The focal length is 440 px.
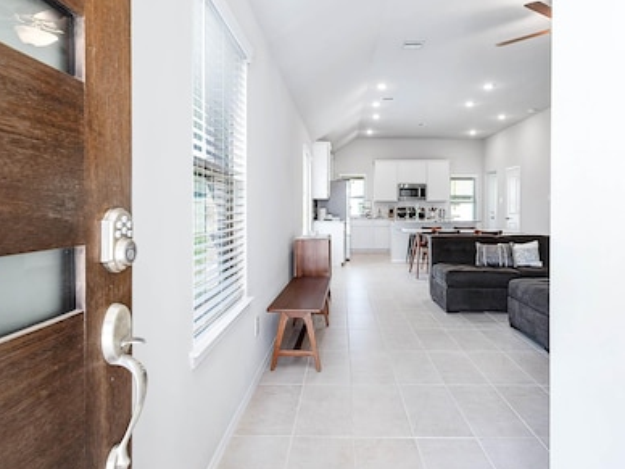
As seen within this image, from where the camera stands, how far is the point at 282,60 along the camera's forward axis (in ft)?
12.8

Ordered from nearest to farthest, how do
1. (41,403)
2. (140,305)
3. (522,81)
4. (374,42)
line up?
(41,403) → (140,305) → (374,42) → (522,81)

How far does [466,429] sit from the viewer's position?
2.46m

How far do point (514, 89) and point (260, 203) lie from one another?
16.8 feet

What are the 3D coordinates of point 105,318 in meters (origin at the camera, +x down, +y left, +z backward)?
(0.13, 0.32, -0.71)

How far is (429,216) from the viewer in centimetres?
1117

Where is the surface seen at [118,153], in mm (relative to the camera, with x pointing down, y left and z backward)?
(-137, 322, -753)

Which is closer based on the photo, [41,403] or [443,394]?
[41,403]

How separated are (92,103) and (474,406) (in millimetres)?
2750

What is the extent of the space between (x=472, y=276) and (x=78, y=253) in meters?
4.87

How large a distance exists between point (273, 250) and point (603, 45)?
298cm

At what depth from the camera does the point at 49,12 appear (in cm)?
63

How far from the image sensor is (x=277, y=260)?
4.15 metres

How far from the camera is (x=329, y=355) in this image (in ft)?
12.1

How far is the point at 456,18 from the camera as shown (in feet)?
13.0

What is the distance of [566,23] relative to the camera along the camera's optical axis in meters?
1.42

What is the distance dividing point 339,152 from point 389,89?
15.9 feet

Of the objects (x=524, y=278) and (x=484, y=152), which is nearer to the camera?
(x=524, y=278)

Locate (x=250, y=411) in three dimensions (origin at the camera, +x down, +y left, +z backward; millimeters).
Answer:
(1047, 357, -2698)

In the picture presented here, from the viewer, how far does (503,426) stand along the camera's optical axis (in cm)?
248

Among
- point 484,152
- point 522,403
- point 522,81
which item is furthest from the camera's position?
point 484,152

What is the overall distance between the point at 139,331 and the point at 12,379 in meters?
0.82
